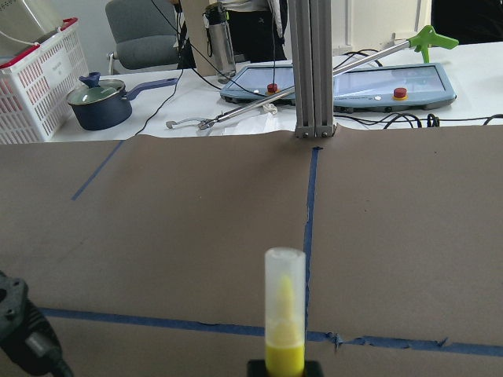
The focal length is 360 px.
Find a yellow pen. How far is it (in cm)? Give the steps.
Position in the image: (285, 262)
Edges: (266, 312), (304, 312)
Size in the image = 304 - 266 = 38 px
Actual size ≈ 1.5 cm
Depth = focal length * actual size / size in the image = 360 * 1.5 / 38 = 14.2 cm
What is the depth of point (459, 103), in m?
0.875
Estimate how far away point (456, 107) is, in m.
0.861
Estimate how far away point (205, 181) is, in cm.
59.9
